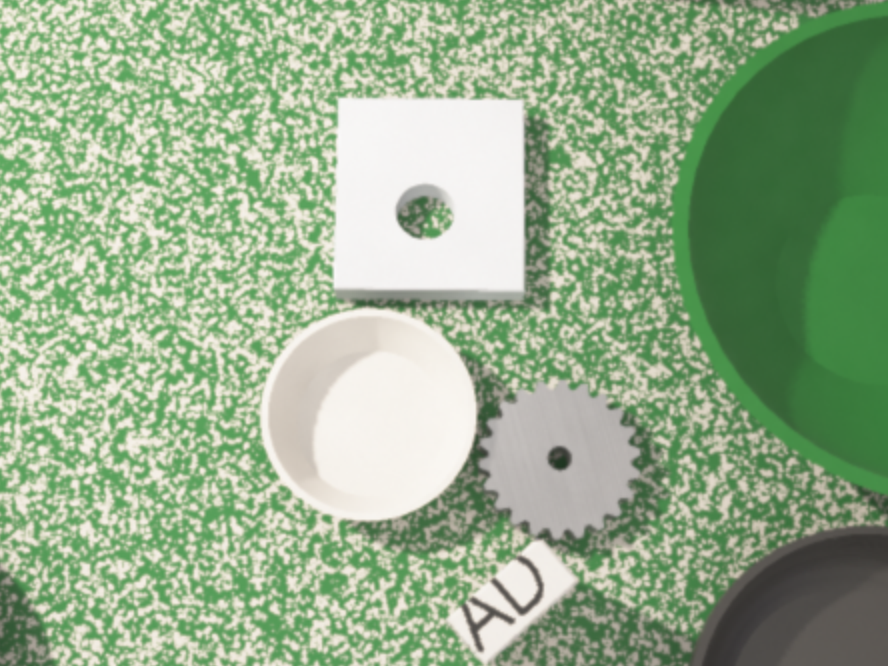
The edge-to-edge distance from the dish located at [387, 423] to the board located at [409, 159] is 1.1 centimeters.
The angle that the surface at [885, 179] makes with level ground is 38 deg.
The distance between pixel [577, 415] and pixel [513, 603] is 7.8 centimeters.
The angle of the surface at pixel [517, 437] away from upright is 90 deg.
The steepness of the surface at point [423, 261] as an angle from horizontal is 0 deg.
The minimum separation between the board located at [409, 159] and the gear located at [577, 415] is 2.9 centimeters.
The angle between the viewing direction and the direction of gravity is 16 deg.
